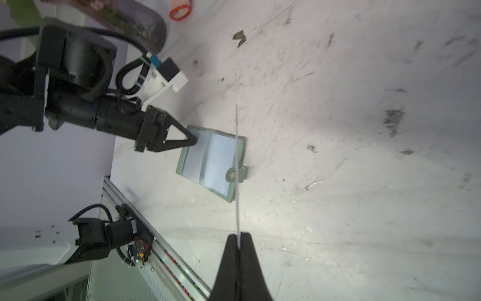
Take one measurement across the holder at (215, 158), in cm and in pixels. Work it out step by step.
Actual span ≈ 10.6 cm
Edge pixels: (204, 186), (218, 131)
Span in pixels = √((218 - 204)² + (186 - 131)²) = 57 px
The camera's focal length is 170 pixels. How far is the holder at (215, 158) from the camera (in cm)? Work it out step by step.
Distance from the camera = focal length × actual span / span in pixels = 170 × 10.6 / 57 = 31.6 cm
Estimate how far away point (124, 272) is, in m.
0.530
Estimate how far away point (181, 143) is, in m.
0.323
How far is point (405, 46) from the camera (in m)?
0.173
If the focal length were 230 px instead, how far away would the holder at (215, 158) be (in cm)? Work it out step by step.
Distance from the camera = focal length × actual span / span in pixels = 230 × 10.6 / 57 = 42.8 cm
